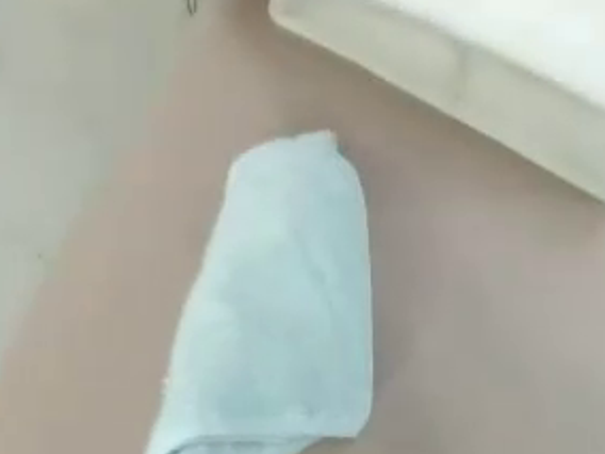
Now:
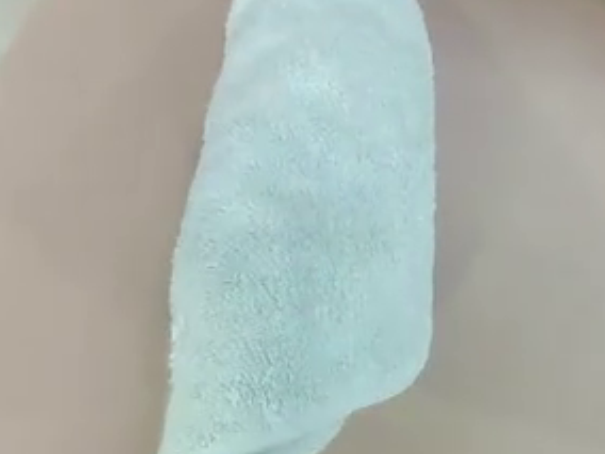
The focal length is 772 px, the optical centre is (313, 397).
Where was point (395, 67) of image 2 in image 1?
[336, 211]
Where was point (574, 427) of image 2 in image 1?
out of view
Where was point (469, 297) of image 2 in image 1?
[412, 375]
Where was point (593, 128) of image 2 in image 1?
[497, 242]
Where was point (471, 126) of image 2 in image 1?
[406, 250]
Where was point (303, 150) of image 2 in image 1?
[265, 270]
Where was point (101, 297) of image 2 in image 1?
[150, 386]
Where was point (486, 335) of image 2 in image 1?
[427, 402]
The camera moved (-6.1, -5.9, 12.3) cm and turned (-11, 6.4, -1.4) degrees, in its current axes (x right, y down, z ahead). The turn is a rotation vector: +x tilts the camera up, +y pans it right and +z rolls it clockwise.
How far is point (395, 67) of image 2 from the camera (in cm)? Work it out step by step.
Same point in image 1: (336, 211)
Lens distortion: too large to triangulate
Estimated depth ≈ 27.9 cm
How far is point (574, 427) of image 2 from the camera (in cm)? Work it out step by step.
Same point in image 1: out of view, so can't triangulate
Estimated depth ≈ 35.5 cm
